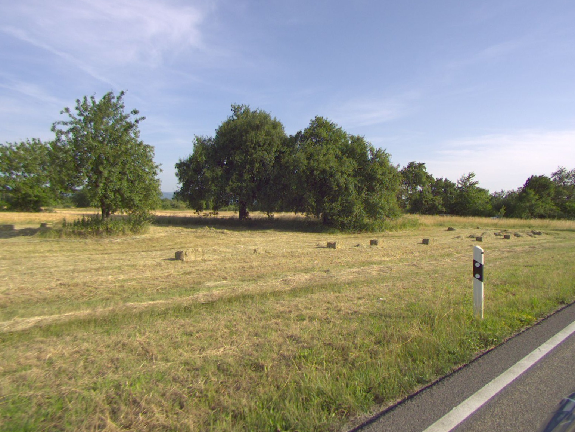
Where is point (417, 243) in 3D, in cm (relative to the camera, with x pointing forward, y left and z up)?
(2243, -778, -156)

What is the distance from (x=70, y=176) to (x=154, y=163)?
14.7 ft

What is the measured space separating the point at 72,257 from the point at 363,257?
34.5ft

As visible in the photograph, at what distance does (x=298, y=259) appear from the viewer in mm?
13278

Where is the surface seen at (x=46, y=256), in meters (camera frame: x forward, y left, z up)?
(12.56, 8.30, -1.33)

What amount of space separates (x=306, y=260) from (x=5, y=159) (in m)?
54.0

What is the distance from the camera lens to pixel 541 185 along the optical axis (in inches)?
2539

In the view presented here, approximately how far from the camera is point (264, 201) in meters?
34.2

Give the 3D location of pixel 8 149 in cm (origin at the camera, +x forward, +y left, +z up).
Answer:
(5244, 4028, 923)

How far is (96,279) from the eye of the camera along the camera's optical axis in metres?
8.85

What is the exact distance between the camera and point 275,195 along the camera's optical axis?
108ft

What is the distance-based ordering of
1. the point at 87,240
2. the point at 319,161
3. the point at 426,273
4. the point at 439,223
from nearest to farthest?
the point at 426,273, the point at 87,240, the point at 319,161, the point at 439,223

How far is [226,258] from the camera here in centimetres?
1311

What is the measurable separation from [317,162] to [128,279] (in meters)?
22.9

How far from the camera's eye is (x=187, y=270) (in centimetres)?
1031

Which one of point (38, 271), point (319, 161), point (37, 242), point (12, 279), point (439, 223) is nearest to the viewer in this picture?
point (12, 279)

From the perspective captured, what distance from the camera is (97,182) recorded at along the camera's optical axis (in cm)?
1675

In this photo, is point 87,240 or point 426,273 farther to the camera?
point 87,240

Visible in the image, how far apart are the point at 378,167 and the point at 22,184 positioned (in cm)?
4787

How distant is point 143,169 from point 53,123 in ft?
16.7

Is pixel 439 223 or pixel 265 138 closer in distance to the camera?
pixel 265 138

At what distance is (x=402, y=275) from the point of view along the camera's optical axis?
11.3m

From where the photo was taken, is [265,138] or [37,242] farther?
[265,138]
